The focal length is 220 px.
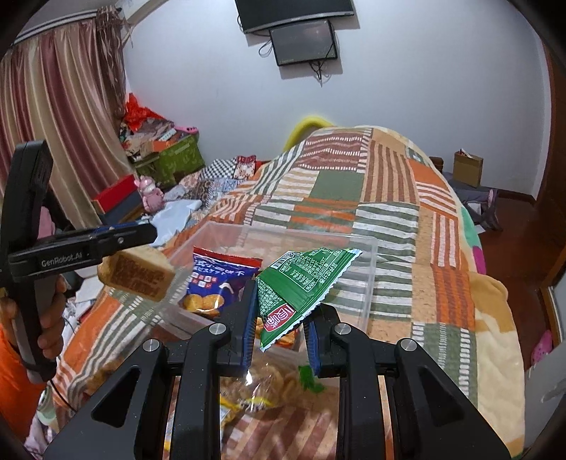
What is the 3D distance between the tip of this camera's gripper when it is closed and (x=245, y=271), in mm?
138

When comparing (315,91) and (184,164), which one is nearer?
(315,91)

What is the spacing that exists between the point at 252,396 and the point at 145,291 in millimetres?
132

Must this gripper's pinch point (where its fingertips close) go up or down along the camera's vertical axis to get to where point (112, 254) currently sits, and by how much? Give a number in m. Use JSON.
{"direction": "up", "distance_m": 0.021}

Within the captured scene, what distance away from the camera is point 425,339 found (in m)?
0.18

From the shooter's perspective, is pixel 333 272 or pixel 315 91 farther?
pixel 315 91

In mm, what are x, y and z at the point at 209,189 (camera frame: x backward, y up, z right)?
(-1039, 227, -334)

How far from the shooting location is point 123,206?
0.98 m

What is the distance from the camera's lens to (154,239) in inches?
6.81

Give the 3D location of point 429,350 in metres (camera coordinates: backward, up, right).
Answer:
(-0.167, -0.124, 0.164)

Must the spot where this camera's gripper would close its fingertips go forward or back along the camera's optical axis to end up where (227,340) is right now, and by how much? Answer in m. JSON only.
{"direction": "back", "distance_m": 0.057}

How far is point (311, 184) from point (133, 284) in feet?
1.37

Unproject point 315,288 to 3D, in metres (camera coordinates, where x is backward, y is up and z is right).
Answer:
(-0.090, -0.023, 0.016)

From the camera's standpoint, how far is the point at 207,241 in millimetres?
336

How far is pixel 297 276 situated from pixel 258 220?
34.4 cm

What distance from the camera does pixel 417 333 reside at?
0.19 m

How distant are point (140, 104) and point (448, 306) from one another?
2.52 meters

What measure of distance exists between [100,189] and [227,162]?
1208 millimetres

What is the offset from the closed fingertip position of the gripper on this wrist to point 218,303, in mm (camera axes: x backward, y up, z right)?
(-89, -36, -62)

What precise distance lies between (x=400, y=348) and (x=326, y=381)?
0.511 feet

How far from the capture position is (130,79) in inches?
54.77

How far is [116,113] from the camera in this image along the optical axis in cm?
139.6

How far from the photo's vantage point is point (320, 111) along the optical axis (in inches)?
51.40

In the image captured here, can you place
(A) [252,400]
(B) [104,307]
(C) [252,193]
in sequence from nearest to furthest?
1. (A) [252,400]
2. (B) [104,307]
3. (C) [252,193]

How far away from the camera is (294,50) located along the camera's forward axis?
996 mm

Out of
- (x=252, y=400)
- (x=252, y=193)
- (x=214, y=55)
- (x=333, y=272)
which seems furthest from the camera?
(x=214, y=55)

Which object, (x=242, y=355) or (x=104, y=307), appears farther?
(x=104, y=307)
